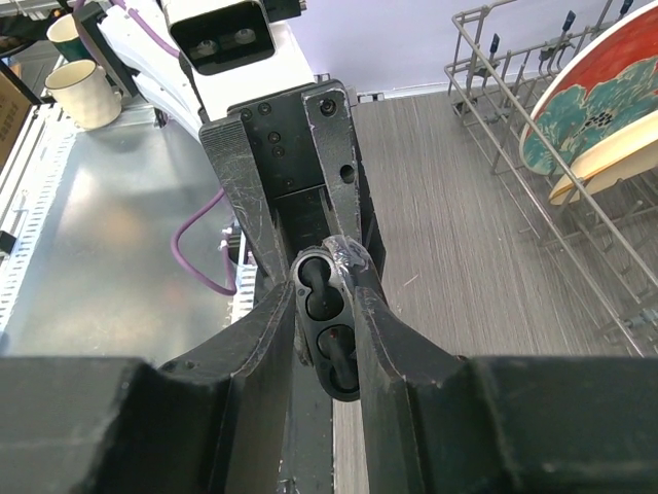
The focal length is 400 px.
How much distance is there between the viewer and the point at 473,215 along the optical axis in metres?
0.525

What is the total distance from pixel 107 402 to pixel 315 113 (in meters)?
0.175

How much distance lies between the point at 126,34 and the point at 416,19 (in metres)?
0.414

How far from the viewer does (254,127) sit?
20.1 cm

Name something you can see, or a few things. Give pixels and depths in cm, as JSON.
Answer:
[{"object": "charging case", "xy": [327, 327], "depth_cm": 17.3}, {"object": "teal flowered plate", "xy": [591, 108], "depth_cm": 42.9}]

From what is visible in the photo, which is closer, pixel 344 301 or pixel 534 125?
pixel 344 301

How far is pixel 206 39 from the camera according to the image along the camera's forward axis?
176 mm

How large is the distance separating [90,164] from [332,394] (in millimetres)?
690

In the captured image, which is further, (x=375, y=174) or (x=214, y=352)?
(x=375, y=174)

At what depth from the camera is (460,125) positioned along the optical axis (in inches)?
23.55

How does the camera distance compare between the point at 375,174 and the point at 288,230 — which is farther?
the point at 375,174

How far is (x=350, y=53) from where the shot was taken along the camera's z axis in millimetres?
655

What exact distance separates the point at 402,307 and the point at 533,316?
5.79 inches

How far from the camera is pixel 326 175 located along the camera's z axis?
0.195 meters

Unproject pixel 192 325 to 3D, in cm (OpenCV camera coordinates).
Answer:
(-17.7, 10.2, 51.6)

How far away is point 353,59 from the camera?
66.6 centimetres

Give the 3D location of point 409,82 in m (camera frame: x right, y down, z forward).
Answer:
(0.139, -0.287, 0.703)

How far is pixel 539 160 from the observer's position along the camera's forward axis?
18.04 inches
